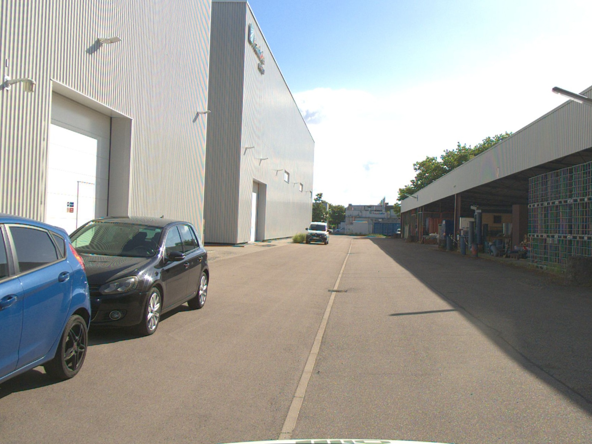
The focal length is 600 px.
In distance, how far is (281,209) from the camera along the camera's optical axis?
5722 cm

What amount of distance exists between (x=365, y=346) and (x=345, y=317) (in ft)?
8.98

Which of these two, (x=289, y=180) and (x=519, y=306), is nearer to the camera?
(x=519, y=306)

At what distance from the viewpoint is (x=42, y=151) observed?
13.8 meters

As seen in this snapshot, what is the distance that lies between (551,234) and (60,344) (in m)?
20.2

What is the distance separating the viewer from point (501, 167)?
29.3m

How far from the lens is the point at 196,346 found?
751 centimetres

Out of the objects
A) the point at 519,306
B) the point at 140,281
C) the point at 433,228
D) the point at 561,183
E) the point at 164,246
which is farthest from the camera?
the point at 433,228

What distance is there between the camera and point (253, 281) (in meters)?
16.2

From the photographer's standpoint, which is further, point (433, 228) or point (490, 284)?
point (433, 228)

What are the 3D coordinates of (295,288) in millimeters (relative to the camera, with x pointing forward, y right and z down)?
(15341, -24, 1611)

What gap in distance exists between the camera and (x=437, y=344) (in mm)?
7983

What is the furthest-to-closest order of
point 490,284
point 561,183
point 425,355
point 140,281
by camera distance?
point 561,183 > point 490,284 > point 140,281 > point 425,355

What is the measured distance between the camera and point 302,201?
79.0 m

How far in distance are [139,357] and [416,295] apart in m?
8.14

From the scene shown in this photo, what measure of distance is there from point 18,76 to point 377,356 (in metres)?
9.78

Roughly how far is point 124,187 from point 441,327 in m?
12.9

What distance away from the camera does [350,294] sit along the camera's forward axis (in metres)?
14.2

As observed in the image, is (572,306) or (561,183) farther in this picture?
(561,183)

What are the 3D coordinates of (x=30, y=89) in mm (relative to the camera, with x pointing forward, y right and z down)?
(12273, -5399, -2565)

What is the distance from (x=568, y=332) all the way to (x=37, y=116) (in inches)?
454

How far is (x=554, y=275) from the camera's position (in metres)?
19.3

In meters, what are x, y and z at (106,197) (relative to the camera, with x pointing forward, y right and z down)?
(18.93, -5.96, -0.74)
